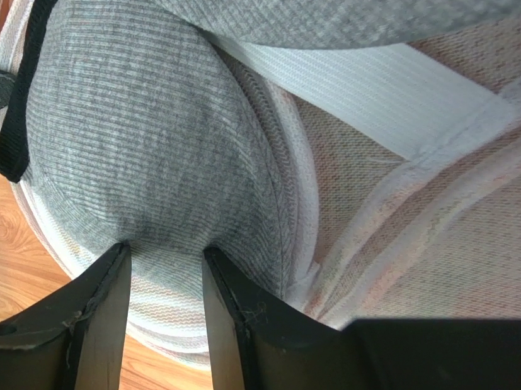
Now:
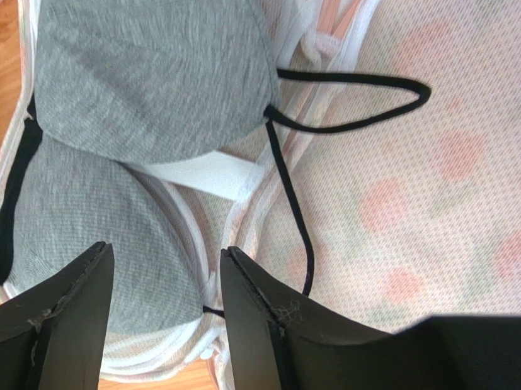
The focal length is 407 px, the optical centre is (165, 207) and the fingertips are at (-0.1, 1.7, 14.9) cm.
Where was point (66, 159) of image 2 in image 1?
[104, 9]
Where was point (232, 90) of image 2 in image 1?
out of view
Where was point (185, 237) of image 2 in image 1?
[292, 194]
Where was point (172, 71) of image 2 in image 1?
out of view
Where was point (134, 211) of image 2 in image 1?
[212, 131]
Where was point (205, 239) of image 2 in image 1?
[323, 207]
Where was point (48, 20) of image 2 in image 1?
out of view
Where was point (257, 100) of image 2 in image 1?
out of view
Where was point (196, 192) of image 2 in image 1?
[331, 121]
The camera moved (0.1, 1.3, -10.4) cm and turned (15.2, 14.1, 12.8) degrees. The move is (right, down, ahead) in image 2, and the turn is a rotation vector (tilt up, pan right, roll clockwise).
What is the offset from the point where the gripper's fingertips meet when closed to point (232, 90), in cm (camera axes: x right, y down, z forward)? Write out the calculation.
Same point in image 1: out of view, so can't triangulate
Depth by eye ≈ 20.0 cm
Right of the camera = (x - centre x) × depth / focal length = (232 - 165) × 20.0 / 407 = 3.3 cm
Down from the camera = (y - centre y) × depth / focal length = (90 - 207) × 20.0 / 407 = -5.7 cm
From the fingertips = (right, down, depth) - fingertips = (3.3, -5.7, 20.0) - (-0.1, 1.7, 14.9) = (3.4, -7.4, 5.1) cm
Between the fingers? no
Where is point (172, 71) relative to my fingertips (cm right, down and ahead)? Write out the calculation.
Same point in image 1: out of view, so can't triangulate
Depth by eye ≈ 20.7 cm
Right of the camera = (x - centre x) × depth / focal length = (172 - 165) × 20.7 / 407 = 0.4 cm
Down from the camera = (y - centre y) × depth / focal length = (71 - 207) × 20.7 / 407 = -6.9 cm
From the fingertips = (right, down, depth) - fingertips = (0.4, -6.9, 20.7) - (-0.1, 1.7, 14.9) = (0.5, -8.6, 5.8) cm
Between the fingers? no
